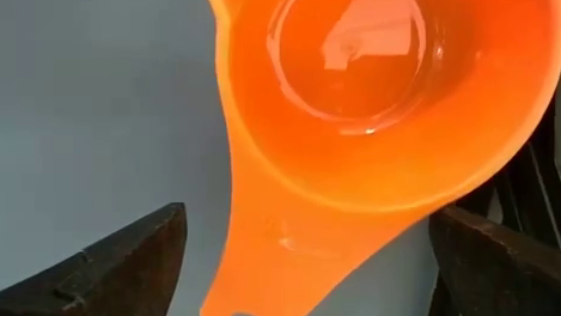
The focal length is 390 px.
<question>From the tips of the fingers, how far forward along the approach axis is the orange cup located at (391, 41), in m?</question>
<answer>0.033 m</answer>
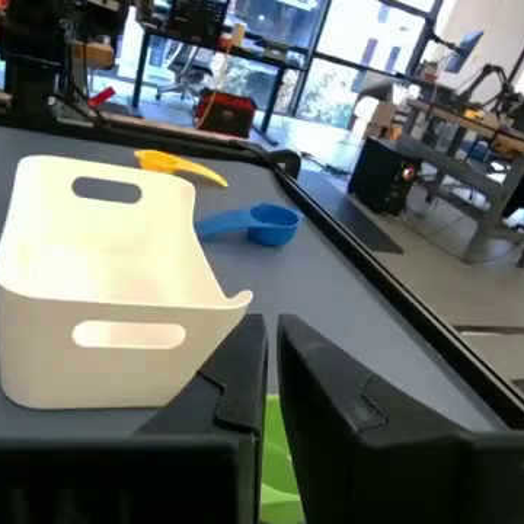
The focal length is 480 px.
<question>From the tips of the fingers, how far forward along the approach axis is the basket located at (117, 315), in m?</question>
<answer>0.114 m</answer>
